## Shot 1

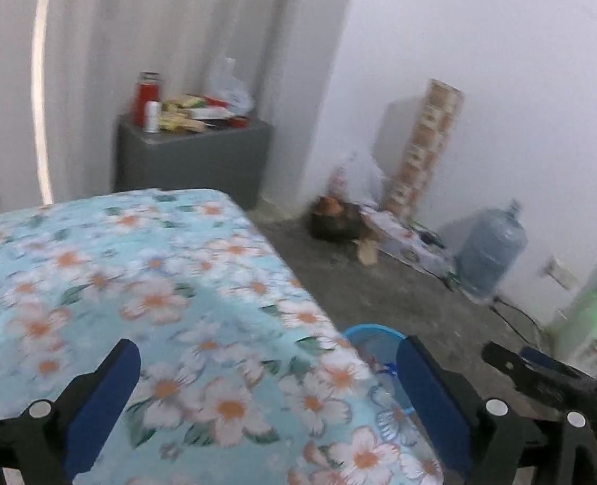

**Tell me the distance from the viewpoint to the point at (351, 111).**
54.5 inches.

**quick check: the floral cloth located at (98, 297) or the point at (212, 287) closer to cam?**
The floral cloth located at (98, 297).

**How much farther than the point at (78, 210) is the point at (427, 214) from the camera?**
48.2 inches.

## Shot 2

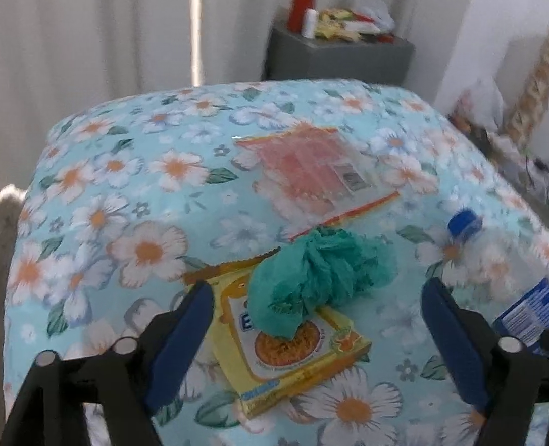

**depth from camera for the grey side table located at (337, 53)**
35.4 inches.

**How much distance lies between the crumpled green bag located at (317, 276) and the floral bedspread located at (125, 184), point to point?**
8.2 inches.

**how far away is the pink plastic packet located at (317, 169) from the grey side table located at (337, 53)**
31.0 inches.

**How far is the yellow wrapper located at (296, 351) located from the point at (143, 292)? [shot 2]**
4.6 inches.

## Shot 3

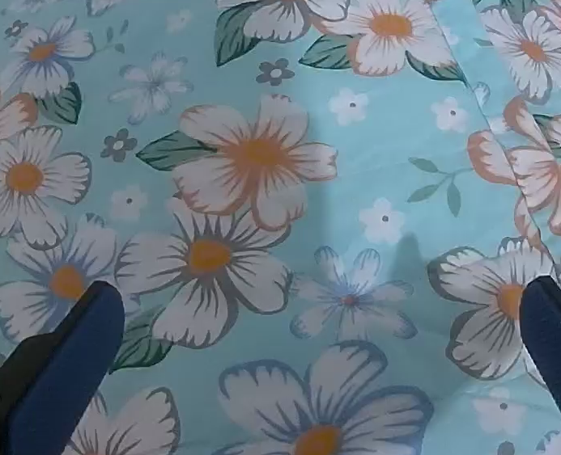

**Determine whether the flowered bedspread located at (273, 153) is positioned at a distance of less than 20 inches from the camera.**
Yes.

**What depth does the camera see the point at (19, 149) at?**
8.9 inches.

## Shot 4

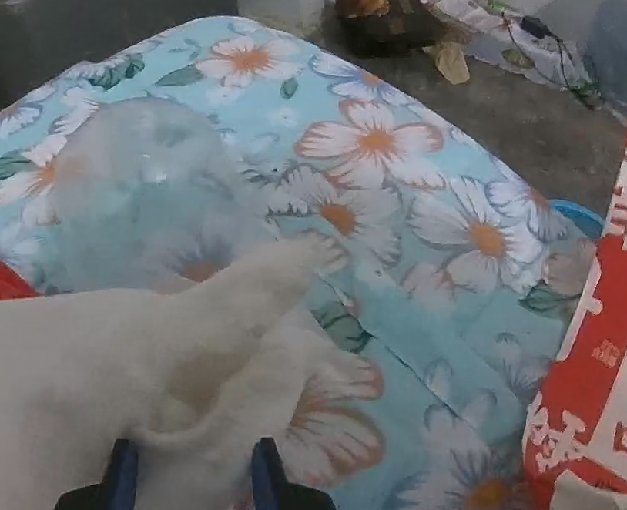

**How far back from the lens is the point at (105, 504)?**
2.7 inches.

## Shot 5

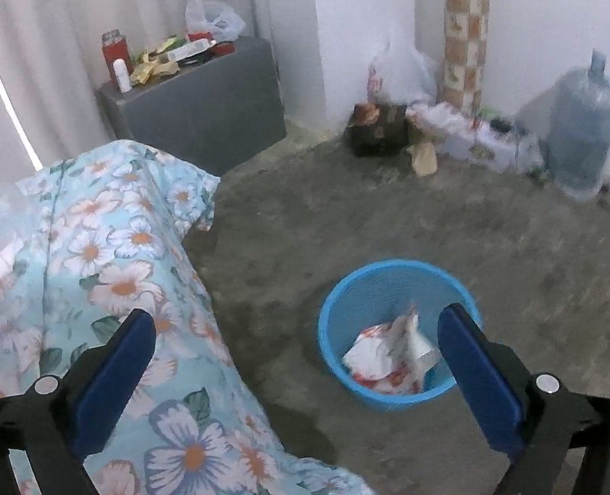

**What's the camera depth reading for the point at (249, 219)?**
40.1 inches.

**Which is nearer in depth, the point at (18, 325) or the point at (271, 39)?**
The point at (18, 325).

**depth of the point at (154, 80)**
34.5 inches.

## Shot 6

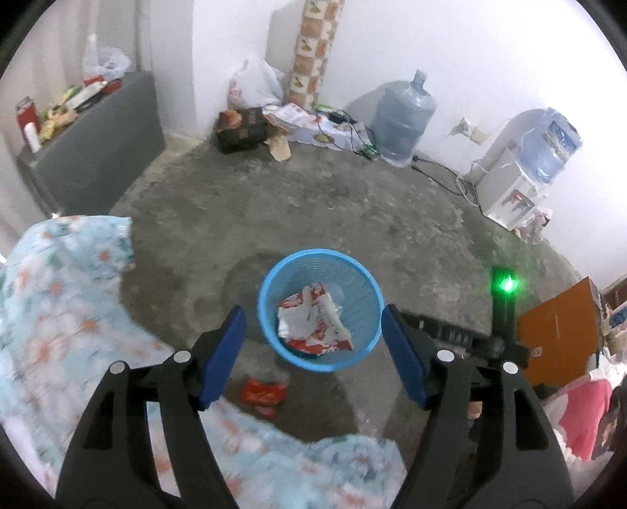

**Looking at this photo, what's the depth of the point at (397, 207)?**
37.1 inches.

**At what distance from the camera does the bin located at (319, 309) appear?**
21.6 inches.

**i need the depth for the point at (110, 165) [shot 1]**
39.9 inches.

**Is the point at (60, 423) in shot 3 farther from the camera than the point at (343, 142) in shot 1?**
No.

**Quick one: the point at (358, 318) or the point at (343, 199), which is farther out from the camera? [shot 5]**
The point at (343, 199).

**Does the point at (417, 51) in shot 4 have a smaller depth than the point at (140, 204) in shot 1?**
No.

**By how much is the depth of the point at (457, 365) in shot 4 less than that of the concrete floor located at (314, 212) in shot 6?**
26.1 inches.

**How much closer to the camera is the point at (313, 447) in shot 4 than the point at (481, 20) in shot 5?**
29.4 inches.

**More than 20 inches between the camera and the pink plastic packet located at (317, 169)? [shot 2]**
No.

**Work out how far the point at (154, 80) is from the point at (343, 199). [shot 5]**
26.5 inches.

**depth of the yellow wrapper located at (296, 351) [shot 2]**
7.3 inches.

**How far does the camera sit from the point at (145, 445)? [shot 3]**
6.2 inches.

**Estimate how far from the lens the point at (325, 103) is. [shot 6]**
45.6 inches.

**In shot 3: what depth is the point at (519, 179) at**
7.8 inches.

